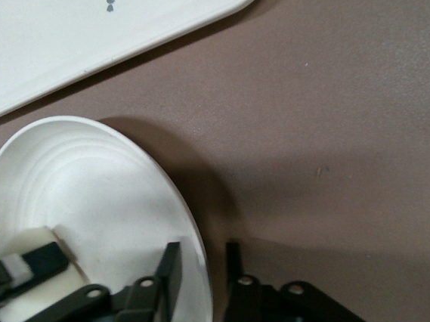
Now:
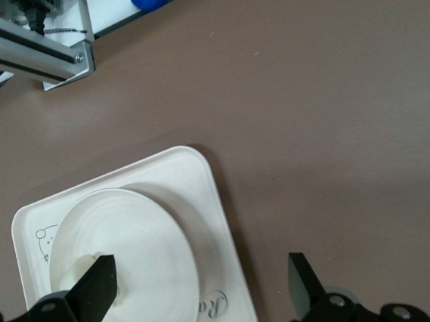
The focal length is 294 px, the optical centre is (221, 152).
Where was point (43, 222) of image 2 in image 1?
out of view
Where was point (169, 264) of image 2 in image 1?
out of view
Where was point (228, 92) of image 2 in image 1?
out of view
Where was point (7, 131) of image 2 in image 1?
out of view
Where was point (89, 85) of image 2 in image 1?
out of view
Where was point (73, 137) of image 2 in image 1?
out of view
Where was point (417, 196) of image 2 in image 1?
out of view
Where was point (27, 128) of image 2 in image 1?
out of view
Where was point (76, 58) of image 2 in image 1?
out of view
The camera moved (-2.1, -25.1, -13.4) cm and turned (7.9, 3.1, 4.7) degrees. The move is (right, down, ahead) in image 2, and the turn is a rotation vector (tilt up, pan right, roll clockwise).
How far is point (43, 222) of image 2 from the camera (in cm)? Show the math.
Same point in image 1: out of view, so can't triangulate
Depth ≈ 38.9 cm
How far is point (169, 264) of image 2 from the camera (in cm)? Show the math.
Same point in image 1: out of view, so can't triangulate
Depth ≈ 32.0 cm
